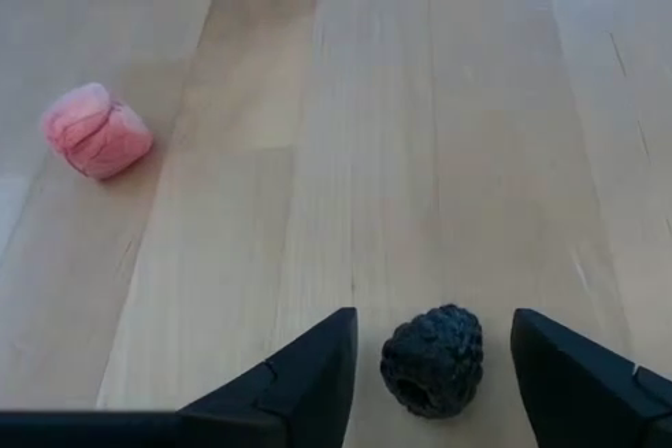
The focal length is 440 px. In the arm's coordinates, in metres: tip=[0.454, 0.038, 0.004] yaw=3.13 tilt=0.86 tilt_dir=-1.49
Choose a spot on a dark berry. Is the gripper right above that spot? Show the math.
Dark berry: at (433, 359)
Where the gripper would land: (439, 328)
Offset right in the image ≈ -0.001 m
Offset up in the image ≈ -0.010 m
Image right, in the arm's axes = (cos(yaw), sin(yaw)) = (cos(3.13), sin(3.13)) = (-1.000, 0.012)
Image up, in the arm's axes = (-sin(yaw), cos(yaw)) = (-0.012, -1.000)
Move = offset right × image right + offset up × image up = -0.001 × (-1.000, 0.012) + (-0.010) × (-0.012, -1.000) = (0.001, 0.010) m
Target = tip + move = (0.454, 0.038) + (0.001, 0.010) = (0.455, 0.048) m
Length of the move = √(0.001² + 0.010²) = 0.010 m
Lined up (within 0.02 m)? 0.010 < 0.02, so yes
